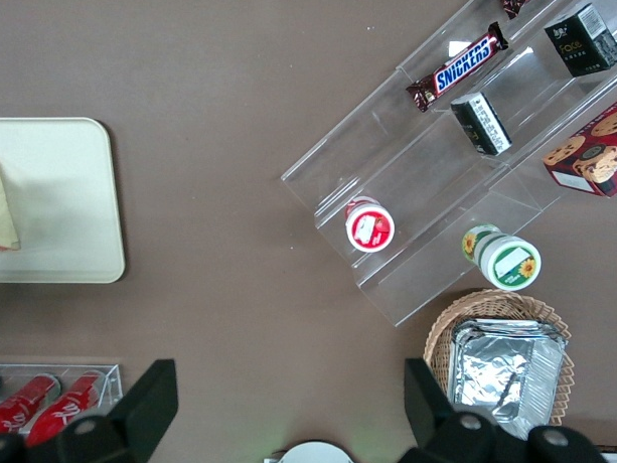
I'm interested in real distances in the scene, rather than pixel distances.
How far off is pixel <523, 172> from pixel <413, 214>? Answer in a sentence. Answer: distance from pixel <413, 214> to pixel <523, 172> is roughly 0.160 m
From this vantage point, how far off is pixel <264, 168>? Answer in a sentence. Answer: Pixel <264, 168> is at a depth of 0.601 m.
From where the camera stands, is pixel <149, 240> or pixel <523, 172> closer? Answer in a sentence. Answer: Comparing pixel <149, 240> and pixel <523, 172>, the smaller distance from the camera belongs to pixel <523, 172>.
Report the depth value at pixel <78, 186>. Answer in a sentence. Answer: The distance from the camera to pixel <78, 186> is 0.622 m.
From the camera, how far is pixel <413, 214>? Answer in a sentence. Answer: From where the picture was taken, pixel <413, 214> is about 0.604 m away.
